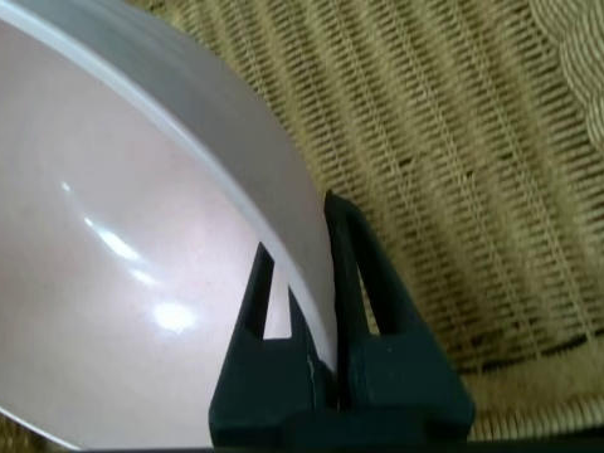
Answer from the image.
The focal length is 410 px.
What is the distance between the camera and pixel (x=383, y=242)? I need it in millimetres. Format: JSON
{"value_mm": 223}
Range to pixel (x=301, y=34)? I need it in millimetres. Format: JSON
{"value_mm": 248}
Can you tell how far pixel (x=398, y=243) is from the camera? I need it in millimetres. Format: JSON
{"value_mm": 222}
